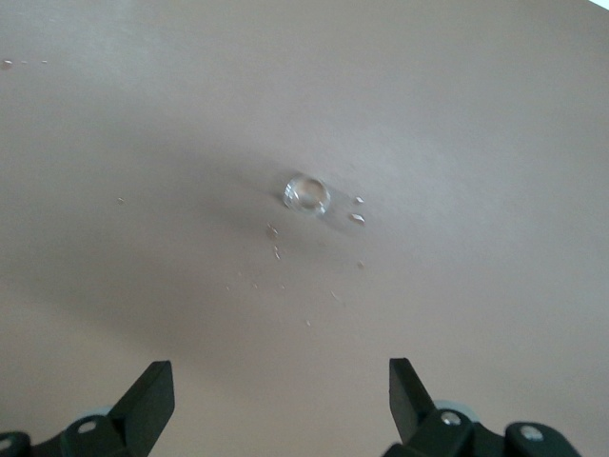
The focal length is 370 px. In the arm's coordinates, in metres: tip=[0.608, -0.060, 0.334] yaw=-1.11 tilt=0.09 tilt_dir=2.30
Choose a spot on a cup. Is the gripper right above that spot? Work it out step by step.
Cup: pixel (308, 195)
Where the gripper would land: (318, 239)
Gap right in the image ≈ -0.012 m
Gap up in the image ≈ 0.059 m
Image right, in the arm's axes = (cos(yaw), sin(yaw)) = (cos(-1.11), sin(-1.11)) = (0.445, -0.896)
Image up, in the arm's axes = (-sin(yaw), cos(yaw)) = (0.896, 0.445)
Move = gap right × image right + gap up × image up = -0.012 × (0.445, -0.896) + 0.059 × (0.896, 0.445) = (0.048, 0.037) m
New position = tip + move = (0.608, -0.060) + (0.048, 0.037) = (0.656, -0.023) m
Length of the move = √(0.048² + 0.037²) = 0.061 m
Lined up (within 0.02 m)? 0.061 ≥ 0.02, so no
